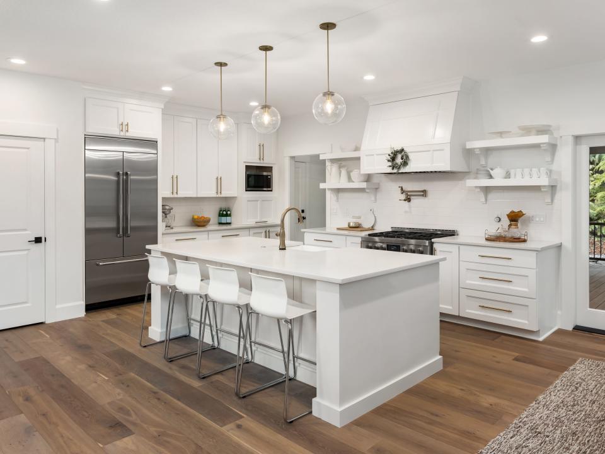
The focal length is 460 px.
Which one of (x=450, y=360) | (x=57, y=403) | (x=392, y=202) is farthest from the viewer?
(x=392, y=202)

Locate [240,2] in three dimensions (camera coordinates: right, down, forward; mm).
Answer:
(-410, -1485, 3061)

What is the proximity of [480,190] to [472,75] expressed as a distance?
1.24 m

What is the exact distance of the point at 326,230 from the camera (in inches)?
245

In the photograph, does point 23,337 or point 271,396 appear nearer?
point 271,396

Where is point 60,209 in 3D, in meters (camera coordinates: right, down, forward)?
(-2.64, -0.19, 5.05)

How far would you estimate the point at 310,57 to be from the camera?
4.26 m

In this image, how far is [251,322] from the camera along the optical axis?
3.78 meters

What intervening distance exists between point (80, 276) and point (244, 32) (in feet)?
11.0

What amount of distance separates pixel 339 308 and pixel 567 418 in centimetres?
157

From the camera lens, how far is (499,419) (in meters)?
2.83

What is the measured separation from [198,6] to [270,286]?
76.3 inches

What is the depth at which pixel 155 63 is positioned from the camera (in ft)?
14.5

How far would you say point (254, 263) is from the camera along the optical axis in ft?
10.8

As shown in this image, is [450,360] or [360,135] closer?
[450,360]

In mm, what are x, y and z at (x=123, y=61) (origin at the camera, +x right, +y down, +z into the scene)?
(-1695, -1564, 4379)

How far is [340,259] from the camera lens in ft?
11.3

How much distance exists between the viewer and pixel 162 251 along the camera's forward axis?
4.16m

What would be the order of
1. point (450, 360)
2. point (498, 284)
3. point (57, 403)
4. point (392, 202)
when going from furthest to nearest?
point (392, 202)
point (498, 284)
point (450, 360)
point (57, 403)

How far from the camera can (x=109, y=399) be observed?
311 centimetres

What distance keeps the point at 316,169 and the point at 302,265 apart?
4.75 metres

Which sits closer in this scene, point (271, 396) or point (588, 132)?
point (271, 396)

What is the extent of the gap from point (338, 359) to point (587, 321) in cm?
327
